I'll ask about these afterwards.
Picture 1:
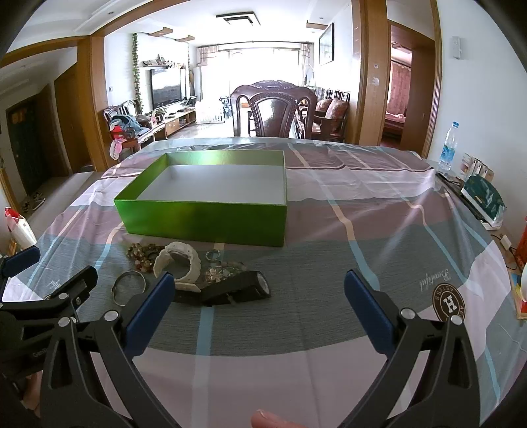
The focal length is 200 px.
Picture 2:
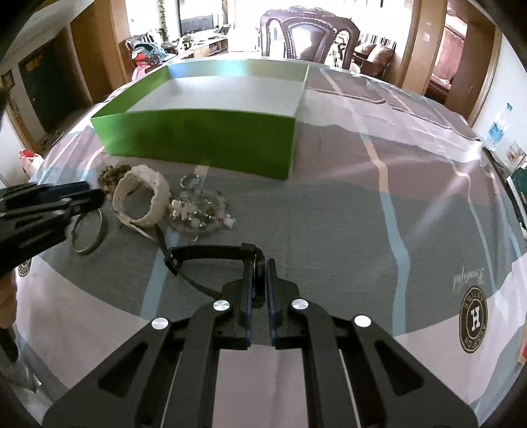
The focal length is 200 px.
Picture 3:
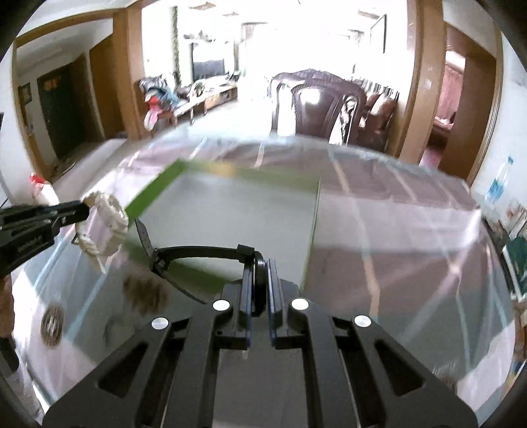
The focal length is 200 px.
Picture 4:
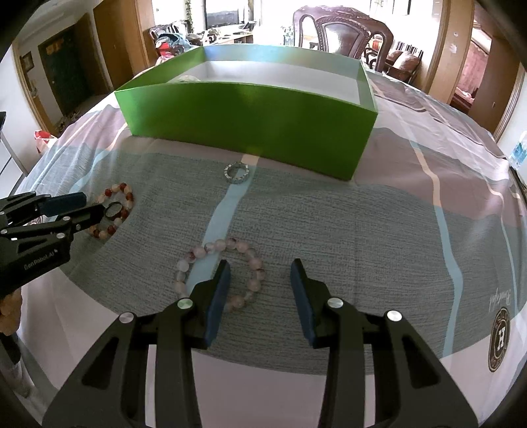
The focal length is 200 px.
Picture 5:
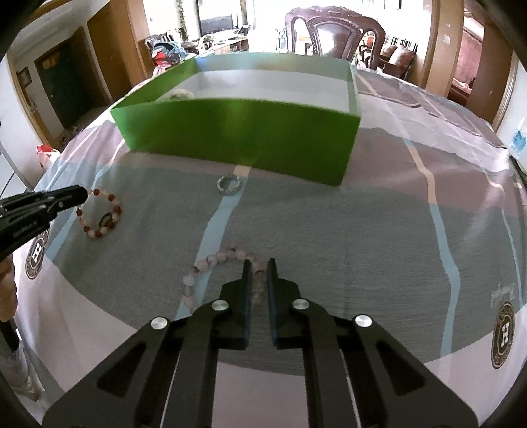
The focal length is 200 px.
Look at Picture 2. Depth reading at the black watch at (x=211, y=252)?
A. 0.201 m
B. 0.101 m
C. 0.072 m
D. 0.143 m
D. 0.143 m
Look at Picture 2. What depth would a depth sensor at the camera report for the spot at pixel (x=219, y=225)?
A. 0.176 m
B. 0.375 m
A. 0.176 m
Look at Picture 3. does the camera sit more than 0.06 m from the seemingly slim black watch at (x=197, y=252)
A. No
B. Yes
B. Yes
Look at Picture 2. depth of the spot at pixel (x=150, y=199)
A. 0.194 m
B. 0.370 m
A. 0.194 m
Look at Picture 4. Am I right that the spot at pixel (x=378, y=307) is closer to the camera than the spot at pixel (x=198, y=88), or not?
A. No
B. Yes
B. Yes
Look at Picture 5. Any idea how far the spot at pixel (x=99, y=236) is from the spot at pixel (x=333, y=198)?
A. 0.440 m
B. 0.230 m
B. 0.230 m
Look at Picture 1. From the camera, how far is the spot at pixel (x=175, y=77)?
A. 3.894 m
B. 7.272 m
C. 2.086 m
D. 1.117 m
A. 3.894 m
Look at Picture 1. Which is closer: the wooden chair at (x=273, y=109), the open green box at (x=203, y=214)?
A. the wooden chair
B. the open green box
B. the open green box
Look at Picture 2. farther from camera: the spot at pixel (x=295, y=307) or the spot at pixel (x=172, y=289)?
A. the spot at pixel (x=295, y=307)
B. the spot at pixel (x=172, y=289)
B. the spot at pixel (x=172, y=289)
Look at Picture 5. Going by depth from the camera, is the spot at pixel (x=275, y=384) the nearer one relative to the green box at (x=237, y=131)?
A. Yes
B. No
A. Yes
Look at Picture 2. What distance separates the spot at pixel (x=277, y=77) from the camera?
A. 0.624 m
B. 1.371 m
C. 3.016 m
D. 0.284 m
D. 0.284 m
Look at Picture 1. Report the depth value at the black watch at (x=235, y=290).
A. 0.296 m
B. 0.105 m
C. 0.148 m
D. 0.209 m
D. 0.209 m
